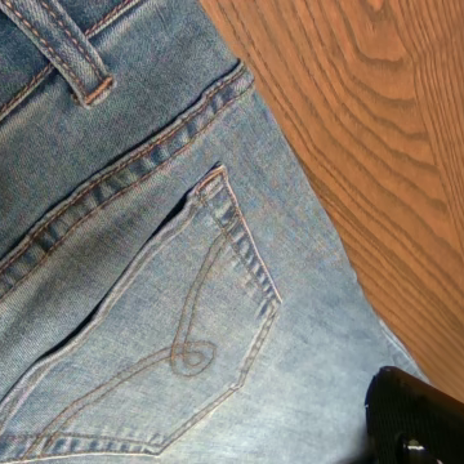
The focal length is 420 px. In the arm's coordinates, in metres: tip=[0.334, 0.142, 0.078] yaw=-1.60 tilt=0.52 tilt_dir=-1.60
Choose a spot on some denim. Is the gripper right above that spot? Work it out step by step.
Denim: pixel (47, 219)
Going straight down, the gripper lands at: (60, 234)
Gap right in the picture ~ -0.004 m
Gap up in the picture ~ 0.007 m
Picture right, in the arm's axes = (cos(yaw), sin(yaw)) = (cos(-1.60), sin(-1.60)) = (-0.029, -1.000)
Picture up, in the arm's axes = (-sin(yaw), cos(yaw)) = (1.000, -0.029)
Move = gap right * picture right + gap up * picture up = -0.004 * (-0.029, -1.000) + 0.007 * (1.000, -0.029) = (0.007, 0.004) m
Target = tip + move = (0.334, 0.142) + (0.007, 0.004) = (0.341, 0.146) m
Distance to move = sqrt(0.007**2 + 0.004**2) = 0.008 m
Lined up (within 0.02 m)? 0.008 < 0.02, so yes
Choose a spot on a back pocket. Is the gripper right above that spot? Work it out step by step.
Back pocket: pixel (155, 362)
Going straight down, the gripper lands at: (60, 234)
Gap right in the picture ~ 0.040 m
Gap up in the picture ~ -0.084 m
Picture right, in the arm's axes = (cos(yaw), sin(yaw)) = (cos(-1.60), sin(-1.60)) = (-0.029, -1.000)
Picture up, in the arm's axes = (-sin(yaw), cos(yaw)) = (1.000, -0.029)
Move = gap right * picture right + gap up * picture up = 0.040 * (-0.029, -1.000) + (-0.084) * (1.000, -0.029) = (-0.085, -0.038) m
Target = tip + move = (0.334, 0.142) + (-0.085, -0.038) = (0.249, 0.104) m
Distance to move = sqrt((-0.085)**2 + (-0.038)**2) = 0.093 m
Lined up (within 0.02 m)? 0.093 >= 0.02, so no
